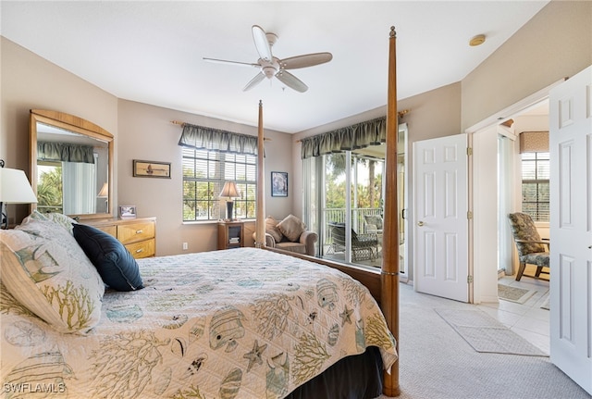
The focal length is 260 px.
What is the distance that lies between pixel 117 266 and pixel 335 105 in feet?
12.0

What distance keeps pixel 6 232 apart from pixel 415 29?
288 centimetres

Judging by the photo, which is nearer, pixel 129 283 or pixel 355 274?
pixel 129 283

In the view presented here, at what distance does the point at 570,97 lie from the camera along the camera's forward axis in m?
1.73

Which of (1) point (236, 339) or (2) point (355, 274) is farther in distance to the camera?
(2) point (355, 274)

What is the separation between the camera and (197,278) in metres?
1.52

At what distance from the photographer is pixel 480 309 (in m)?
2.92

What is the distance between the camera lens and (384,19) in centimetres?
211

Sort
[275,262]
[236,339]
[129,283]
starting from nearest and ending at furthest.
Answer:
[236,339], [129,283], [275,262]

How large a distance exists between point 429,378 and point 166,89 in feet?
13.5

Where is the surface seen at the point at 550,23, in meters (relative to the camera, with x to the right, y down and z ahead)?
(1.92, -1.32, 1.96)

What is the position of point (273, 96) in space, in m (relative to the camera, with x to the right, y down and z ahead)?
(-0.32, -1.45, 3.68)

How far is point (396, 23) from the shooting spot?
216 cm

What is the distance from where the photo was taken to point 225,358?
3.21 feet

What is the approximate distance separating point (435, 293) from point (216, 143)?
4067mm

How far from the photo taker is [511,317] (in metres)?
2.71

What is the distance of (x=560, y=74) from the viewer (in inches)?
74.2

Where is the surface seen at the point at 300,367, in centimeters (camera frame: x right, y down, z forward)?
(2, 75, 117)

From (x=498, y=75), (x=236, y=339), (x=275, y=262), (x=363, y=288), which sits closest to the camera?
(x=236, y=339)

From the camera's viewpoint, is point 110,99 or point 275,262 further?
point 110,99

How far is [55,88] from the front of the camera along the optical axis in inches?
112

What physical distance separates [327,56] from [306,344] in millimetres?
2041

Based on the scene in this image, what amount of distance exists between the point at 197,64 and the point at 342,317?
2842mm
